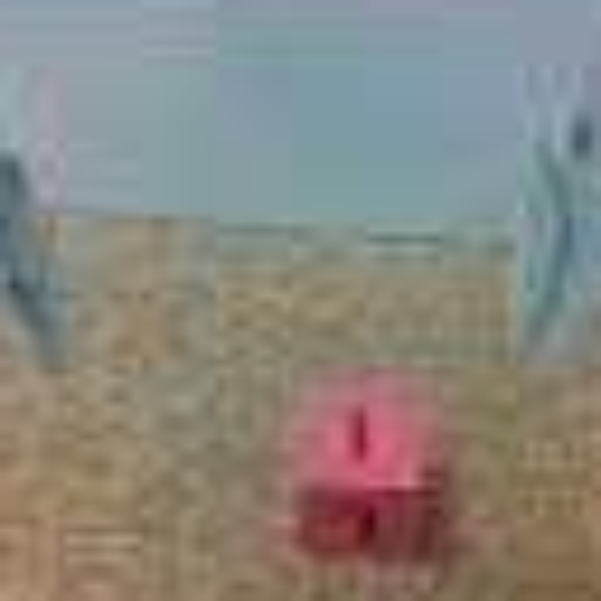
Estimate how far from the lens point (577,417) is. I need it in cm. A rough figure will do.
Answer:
It's roughly 32 cm from the lens.
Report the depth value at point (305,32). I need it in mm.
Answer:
338 mm or so.
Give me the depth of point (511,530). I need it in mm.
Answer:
That's 290 mm.
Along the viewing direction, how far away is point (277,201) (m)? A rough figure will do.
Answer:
0.38 m.
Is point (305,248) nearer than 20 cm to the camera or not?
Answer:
No.
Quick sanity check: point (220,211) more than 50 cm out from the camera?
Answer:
No.
